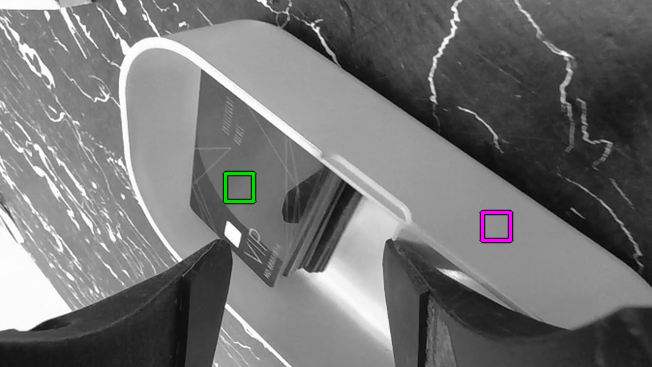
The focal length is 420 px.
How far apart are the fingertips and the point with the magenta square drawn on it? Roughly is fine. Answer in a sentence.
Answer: The point with the magenta square drawn on it lies roughly 7 centimetres from the fingertips.
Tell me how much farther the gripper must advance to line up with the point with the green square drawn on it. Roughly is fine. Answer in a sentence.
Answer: Depth-wise, along the approach, the point with the green square drawn on it lies in front of the fingers by 2 centimetres.
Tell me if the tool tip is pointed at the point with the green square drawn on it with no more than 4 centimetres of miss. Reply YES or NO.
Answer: YES
